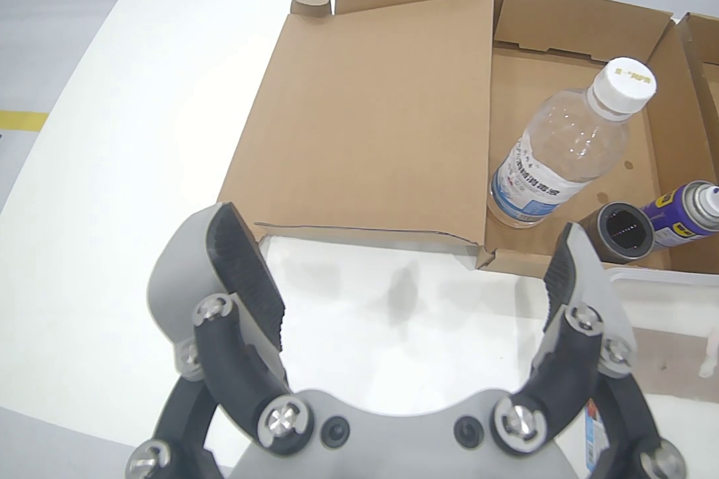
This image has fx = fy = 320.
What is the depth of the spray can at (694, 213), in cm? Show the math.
Physical span ≈ 4.3 cm
Opposite edges: (684, 185), (703, 237)
Span in pixels = √((703 - 684)² + (237 - 185)²) = 55 px
Depth = focal length · physical span / span in pixels = 320 · 4.3 / 55 = 25.0 cm
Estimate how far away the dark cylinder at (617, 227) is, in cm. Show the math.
Physical span ≈ 4.9 cm
Opposite edges: (604, 204), (636, 260)
Span in pixels = √((636 - 604)² + (260 - 204)²) = 64 px
Depth = focal length · physical span / span in pixels = 320 · 4.9 / 64 = 24.5 cm
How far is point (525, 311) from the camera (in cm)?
30.1
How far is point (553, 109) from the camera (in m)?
0.208
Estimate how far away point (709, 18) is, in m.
0.356
